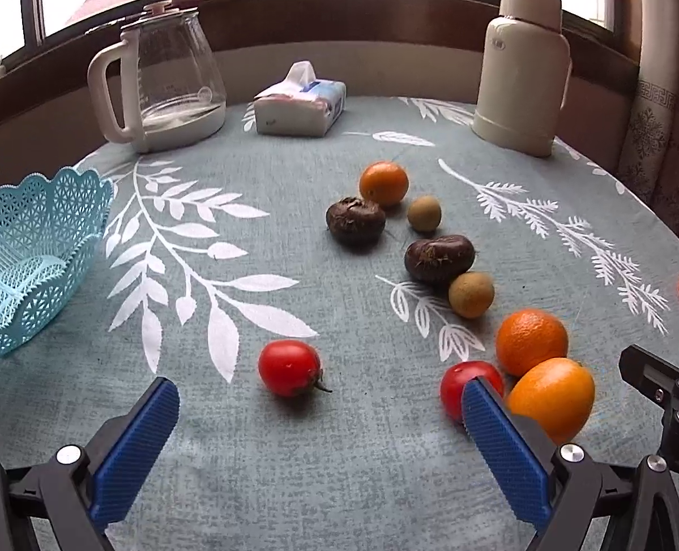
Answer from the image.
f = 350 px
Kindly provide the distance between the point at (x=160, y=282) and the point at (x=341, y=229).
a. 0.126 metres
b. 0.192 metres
a

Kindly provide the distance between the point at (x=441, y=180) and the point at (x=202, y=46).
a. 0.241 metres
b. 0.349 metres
b

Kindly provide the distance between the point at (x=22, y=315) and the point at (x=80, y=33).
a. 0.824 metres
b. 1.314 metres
a

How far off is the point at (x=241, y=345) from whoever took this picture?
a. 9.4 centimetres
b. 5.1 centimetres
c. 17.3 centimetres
c

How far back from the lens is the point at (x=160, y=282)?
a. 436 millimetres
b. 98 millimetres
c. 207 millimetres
c

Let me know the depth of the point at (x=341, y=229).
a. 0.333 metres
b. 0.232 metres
b

